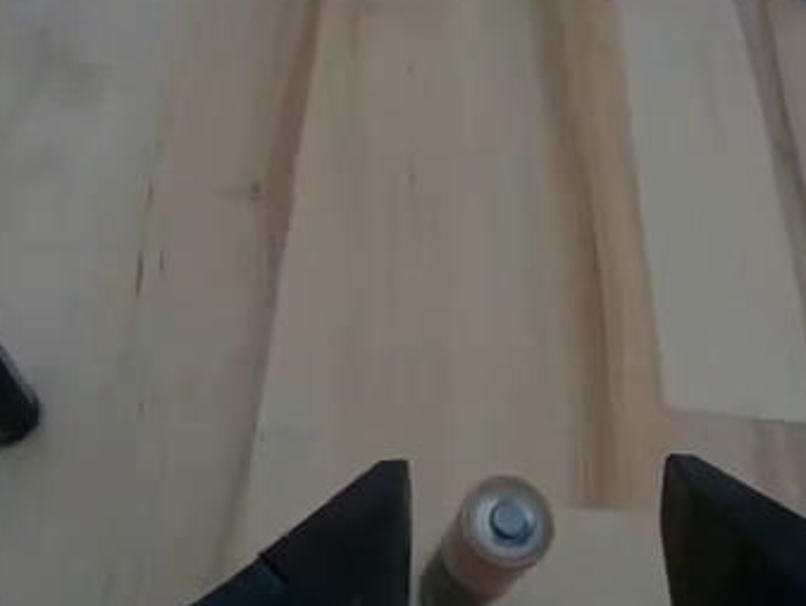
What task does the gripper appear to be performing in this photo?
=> The gripper appears to be positioned to grasp or release an upright battery on a wooden surface.
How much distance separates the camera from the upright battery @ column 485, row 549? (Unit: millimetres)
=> 110
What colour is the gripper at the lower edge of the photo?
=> The gripper is black.
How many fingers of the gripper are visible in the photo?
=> Two fingers.
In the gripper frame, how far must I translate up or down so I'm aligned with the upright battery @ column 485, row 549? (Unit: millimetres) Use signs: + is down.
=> 8
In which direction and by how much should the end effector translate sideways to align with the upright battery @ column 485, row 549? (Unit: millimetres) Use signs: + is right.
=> -5
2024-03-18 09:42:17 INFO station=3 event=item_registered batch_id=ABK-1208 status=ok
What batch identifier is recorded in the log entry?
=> The recorded batch identifier is ABK-1208.
